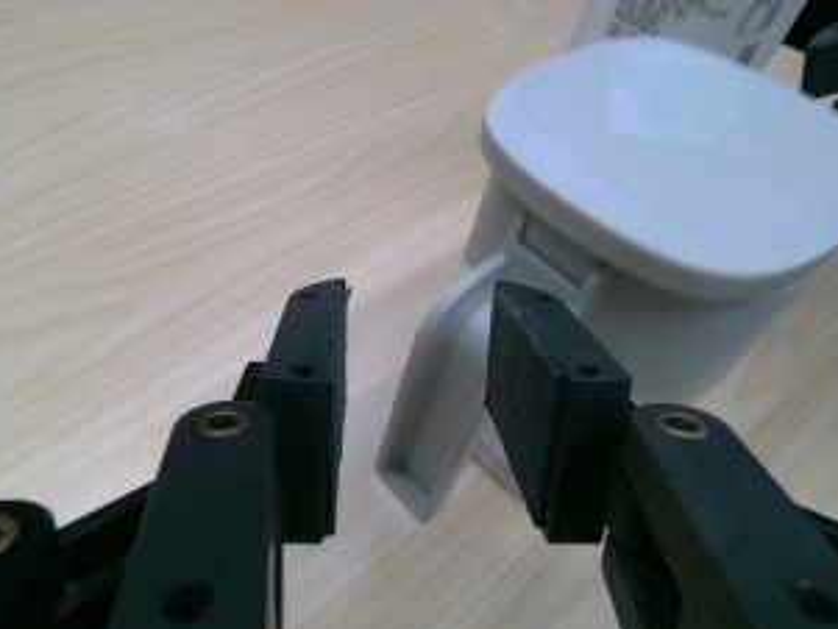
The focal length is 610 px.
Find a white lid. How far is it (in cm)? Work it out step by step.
Position in the image: (708, 176)
Opposite edges: (513, 82), (837, 244)
Size in the image = √((837 - 513)² + (244 - 82)²) = 362 px
Physical size ≈ 7.3 cm
Depth = focal length × physical size / size in the image = 610 × 7.3 / 362 = 12.3 cm
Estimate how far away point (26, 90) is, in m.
0.313
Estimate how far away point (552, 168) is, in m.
0.118
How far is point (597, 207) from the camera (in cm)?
11.2
